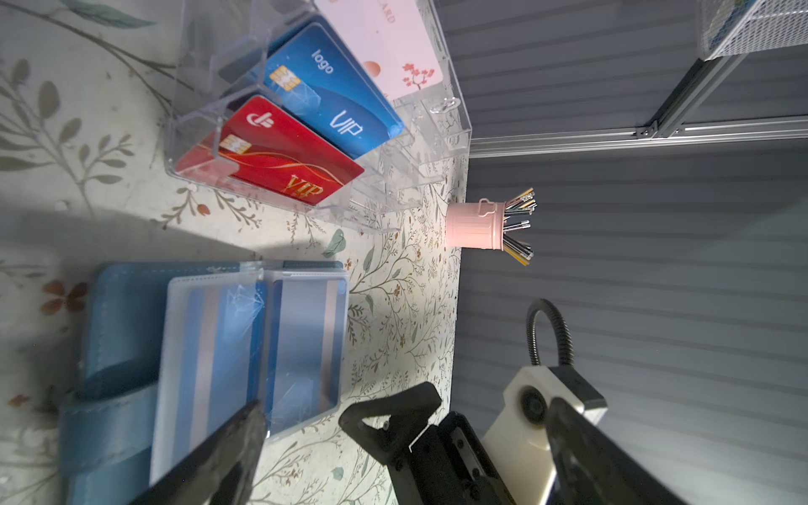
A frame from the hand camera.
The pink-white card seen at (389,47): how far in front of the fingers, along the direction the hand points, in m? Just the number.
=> 0.113
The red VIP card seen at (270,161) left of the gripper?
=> yes
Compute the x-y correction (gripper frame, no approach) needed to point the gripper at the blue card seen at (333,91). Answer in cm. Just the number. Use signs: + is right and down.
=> [-3.3, -9.1]
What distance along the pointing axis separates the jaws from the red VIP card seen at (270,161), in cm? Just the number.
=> 9.0
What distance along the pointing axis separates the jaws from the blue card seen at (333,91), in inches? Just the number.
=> 3.7
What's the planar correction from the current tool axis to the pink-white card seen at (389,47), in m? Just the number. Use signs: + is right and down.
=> [-0.005, -0.110]
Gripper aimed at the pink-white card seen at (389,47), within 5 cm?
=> no
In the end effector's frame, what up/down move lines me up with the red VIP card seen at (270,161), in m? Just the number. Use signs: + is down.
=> -0.062
